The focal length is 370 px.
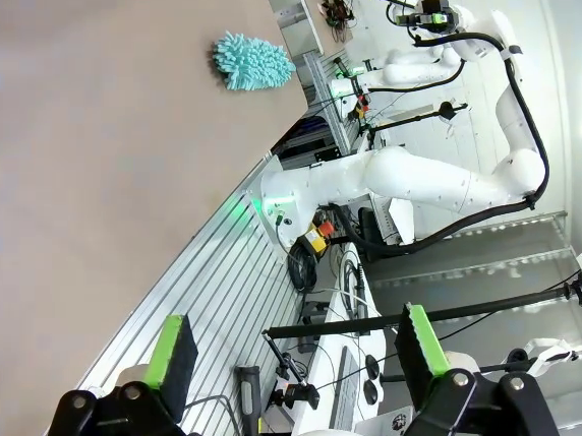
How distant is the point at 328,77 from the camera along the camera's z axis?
76.92 inches

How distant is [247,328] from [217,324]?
11.6 centimetres

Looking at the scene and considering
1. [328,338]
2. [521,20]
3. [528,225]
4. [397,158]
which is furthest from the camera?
[528,225]

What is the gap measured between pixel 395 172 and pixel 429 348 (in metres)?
0.747

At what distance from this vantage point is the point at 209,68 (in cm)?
60.3

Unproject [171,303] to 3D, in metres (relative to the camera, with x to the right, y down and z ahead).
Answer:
(-0.212, 0.151, 0.621)

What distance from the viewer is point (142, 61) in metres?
0.455

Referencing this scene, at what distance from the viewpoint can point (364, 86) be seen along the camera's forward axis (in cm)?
209.4

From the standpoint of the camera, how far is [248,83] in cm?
67.0

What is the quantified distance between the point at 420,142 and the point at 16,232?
309.8cm

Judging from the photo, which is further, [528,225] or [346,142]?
[528,225]

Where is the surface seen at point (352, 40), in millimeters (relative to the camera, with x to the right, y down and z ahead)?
(493, -1444, 2731)

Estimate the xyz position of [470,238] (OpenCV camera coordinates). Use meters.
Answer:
(1.692, 0.186, 3.203)

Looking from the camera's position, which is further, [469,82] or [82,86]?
[469,82]

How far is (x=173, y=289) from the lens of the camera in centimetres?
63.3

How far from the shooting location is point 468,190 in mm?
800

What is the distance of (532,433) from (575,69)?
3.181 metres

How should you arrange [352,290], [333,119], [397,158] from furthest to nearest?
[333,119]
[352,290]
[397,158]

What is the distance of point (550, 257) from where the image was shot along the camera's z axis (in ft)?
8.676

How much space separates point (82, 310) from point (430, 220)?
10.544ft

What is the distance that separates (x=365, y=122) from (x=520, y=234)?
190.4cm

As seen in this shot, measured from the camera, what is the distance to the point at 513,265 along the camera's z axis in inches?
109.43

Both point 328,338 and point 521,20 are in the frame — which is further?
point 521,20
